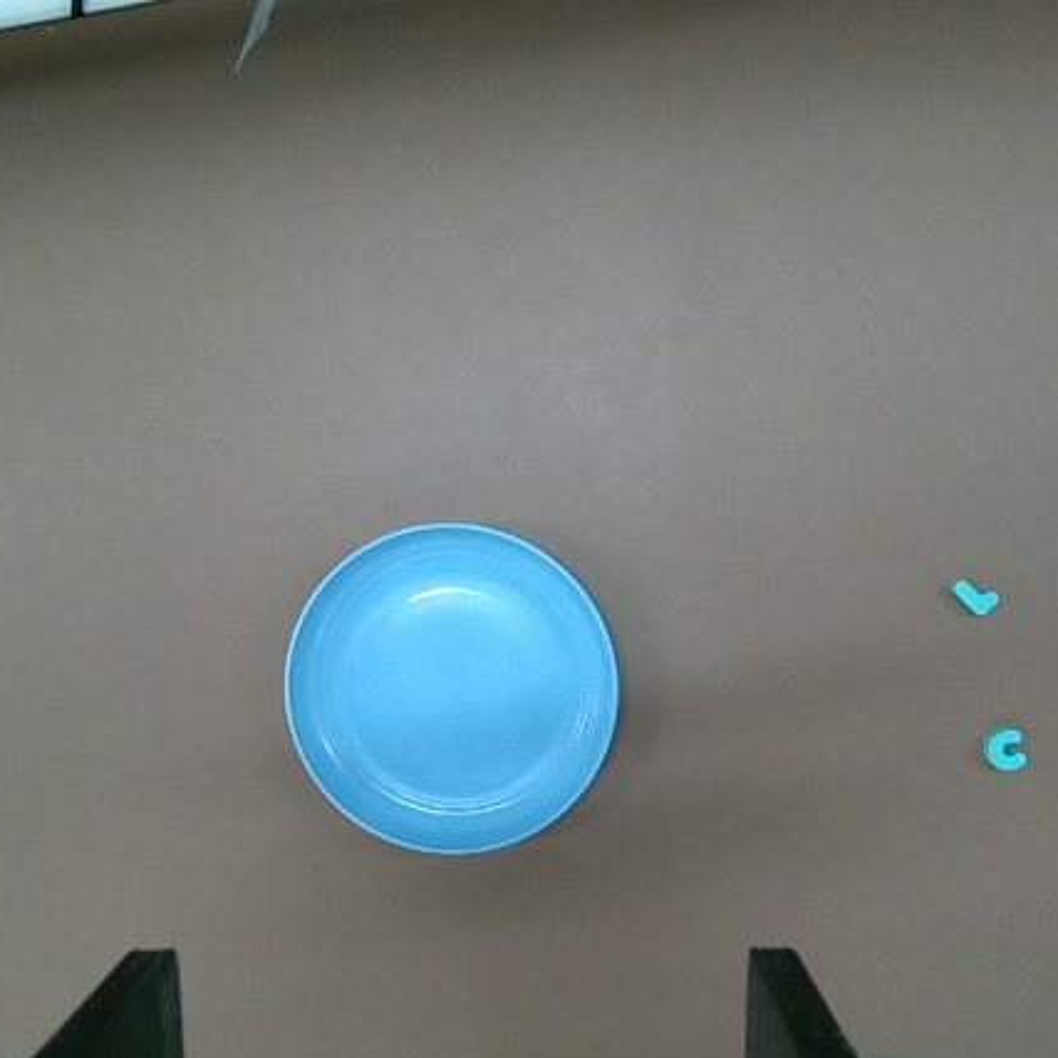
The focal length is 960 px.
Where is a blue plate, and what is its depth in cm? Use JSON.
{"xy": [452, 682], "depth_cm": 58.4}
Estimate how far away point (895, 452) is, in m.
0.567
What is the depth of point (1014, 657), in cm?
57.4
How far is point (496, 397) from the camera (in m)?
0.575
